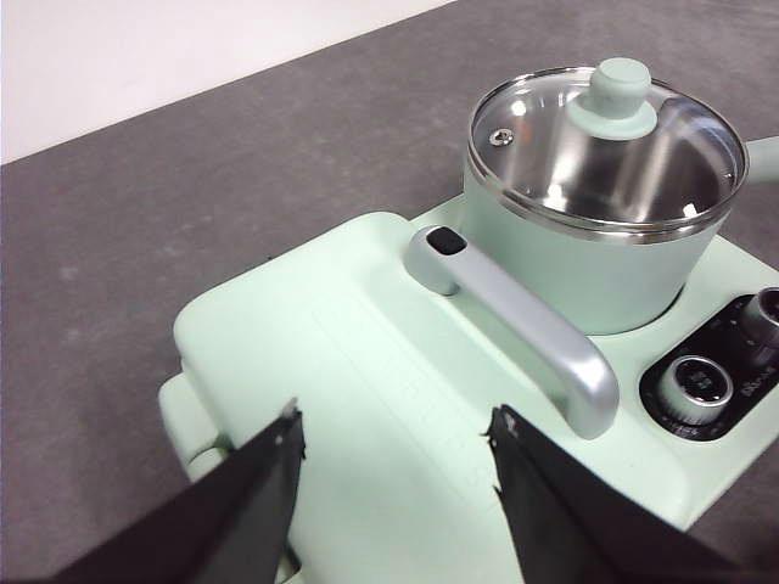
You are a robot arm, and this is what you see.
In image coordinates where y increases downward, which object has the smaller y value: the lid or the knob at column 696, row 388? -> the lid
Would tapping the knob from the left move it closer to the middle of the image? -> no
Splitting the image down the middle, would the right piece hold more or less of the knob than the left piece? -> more
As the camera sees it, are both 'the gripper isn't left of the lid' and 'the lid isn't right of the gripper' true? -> no
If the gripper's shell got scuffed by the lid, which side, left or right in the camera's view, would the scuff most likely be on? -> right
